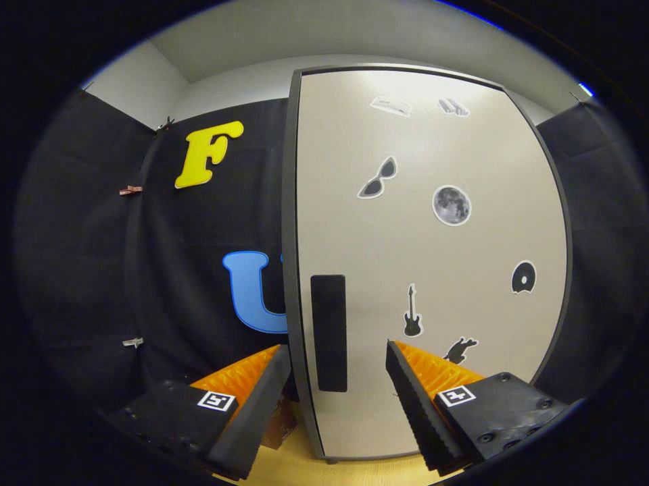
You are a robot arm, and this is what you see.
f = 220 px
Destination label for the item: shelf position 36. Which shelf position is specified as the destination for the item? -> Position 36
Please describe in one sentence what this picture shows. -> A wide-angle view shows two gripper fingers in front of a pale, dark-edged door decorated with black-and-white stickers, with black fabric and large colourful letters behind it.
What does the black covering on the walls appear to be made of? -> Fabric
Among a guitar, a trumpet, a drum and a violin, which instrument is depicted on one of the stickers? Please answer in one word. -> Guitar
Any idea how wide the dark vertical handle at column 329, row 332 is? -> Around 0.032 metres across.
